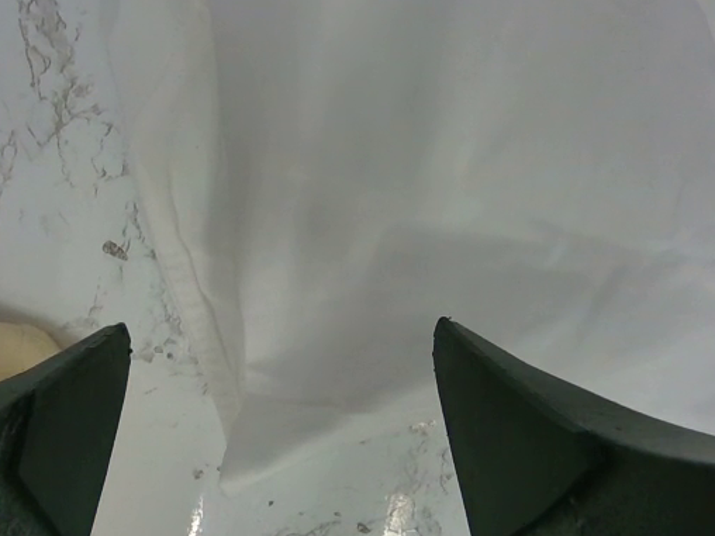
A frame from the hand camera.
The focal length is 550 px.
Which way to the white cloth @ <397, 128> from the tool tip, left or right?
Right

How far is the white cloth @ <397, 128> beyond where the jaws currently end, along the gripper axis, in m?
0.081 m

